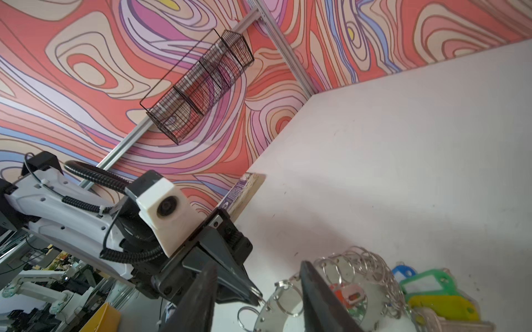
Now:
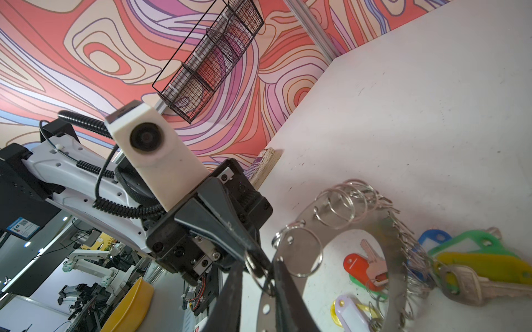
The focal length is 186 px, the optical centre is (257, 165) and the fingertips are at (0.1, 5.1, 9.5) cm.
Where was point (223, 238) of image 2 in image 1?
[229, 280]
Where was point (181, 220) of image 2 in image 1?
[189, 266]
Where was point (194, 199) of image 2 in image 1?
[198, 248]
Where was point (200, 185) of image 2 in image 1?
[199, 234]
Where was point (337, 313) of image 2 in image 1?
out of view
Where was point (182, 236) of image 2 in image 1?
[186, 278]
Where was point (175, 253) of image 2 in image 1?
[178, 292]
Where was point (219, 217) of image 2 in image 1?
[223, 264]
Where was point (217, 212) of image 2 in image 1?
[220, 259]
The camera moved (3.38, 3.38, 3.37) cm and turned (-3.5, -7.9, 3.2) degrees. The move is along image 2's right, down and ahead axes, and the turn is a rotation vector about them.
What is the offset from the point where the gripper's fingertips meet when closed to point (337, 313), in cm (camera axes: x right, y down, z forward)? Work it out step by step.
Match in image 1: out of view, so can't triangulate
Depth: about 18.7 cm
Right of the camera: about 8.1 cm
Down from the camera: about 13.9 cm
Offset = (right, down, depth) - fingertips = (8.1, 13.9, 18.7) - (0.1, 5.1, 9.5) = (8.0, 8.8, 9.2) cm
Between the fingers? no
